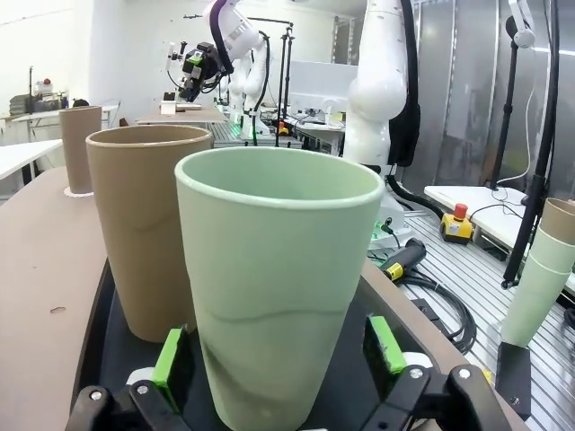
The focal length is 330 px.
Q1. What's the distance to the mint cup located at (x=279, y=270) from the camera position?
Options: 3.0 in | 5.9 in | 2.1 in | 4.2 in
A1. 4.2 in

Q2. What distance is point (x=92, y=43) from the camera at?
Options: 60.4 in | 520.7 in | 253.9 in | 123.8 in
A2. 123.8 in

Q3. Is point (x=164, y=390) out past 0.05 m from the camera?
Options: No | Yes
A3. Yes

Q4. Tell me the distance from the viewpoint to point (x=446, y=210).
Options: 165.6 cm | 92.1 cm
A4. 92.1 cm

